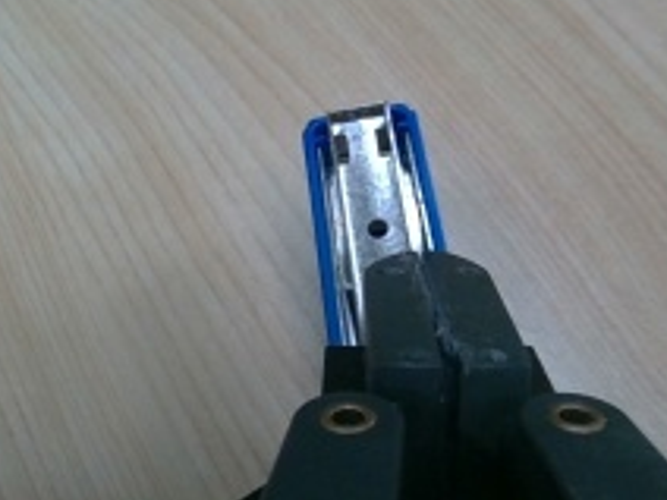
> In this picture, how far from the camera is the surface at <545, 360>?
It's 15.3 cm away.
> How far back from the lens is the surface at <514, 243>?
It's about 17.0 cm away.
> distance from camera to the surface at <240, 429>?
15.5 cm from the camera.
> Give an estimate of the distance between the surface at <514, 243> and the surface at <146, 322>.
Looks like 9.4 cm.
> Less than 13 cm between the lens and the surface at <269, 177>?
Nope.
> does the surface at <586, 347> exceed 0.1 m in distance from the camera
Yep.
